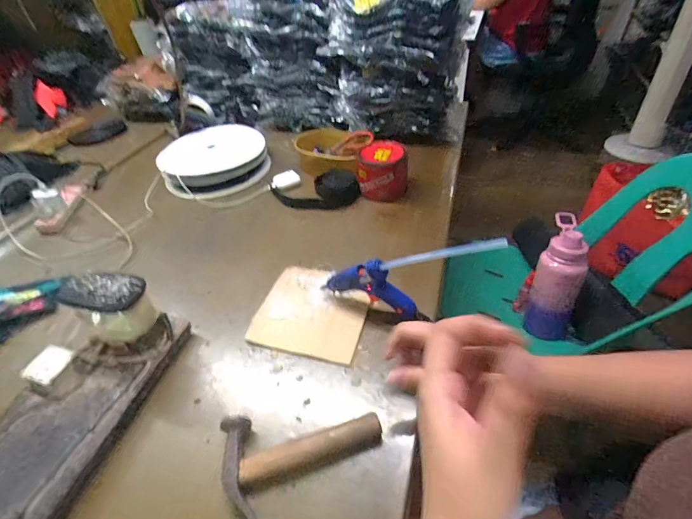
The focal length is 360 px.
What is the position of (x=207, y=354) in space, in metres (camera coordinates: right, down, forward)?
(-0.194, 0.133, 0.509)

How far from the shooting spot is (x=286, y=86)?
39.72 inches

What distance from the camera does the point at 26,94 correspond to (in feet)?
4.518

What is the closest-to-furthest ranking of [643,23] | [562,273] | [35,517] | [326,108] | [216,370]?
1. [35,517]
2. [216,370]
3. [562,273]
4. [326,108]
5. [643,23]

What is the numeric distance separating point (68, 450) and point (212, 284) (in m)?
0.421

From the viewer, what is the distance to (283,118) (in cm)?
106.9

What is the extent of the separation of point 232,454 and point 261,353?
148 millimetres

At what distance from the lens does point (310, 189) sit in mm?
804

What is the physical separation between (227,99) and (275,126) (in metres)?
0.182

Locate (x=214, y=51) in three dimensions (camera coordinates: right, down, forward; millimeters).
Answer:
(-363, -575, 1002)

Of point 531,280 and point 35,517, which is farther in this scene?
point 531,280

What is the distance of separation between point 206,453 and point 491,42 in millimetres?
2207

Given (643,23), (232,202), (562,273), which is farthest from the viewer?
(643,23)

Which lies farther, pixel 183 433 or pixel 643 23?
pixel 643 23

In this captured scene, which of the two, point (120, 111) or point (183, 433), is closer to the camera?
point (183, 433)

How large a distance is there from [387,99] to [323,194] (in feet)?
0.994

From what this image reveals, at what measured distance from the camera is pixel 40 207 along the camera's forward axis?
30.47 inches

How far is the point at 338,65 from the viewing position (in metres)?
0.886

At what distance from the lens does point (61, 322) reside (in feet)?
1.912

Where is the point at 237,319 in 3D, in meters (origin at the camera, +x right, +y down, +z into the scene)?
(-0.235, 0.130, 0.790)

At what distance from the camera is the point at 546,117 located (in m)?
1.655

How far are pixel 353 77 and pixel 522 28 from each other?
1.563 meters

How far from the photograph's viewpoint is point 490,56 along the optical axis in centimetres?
203.3
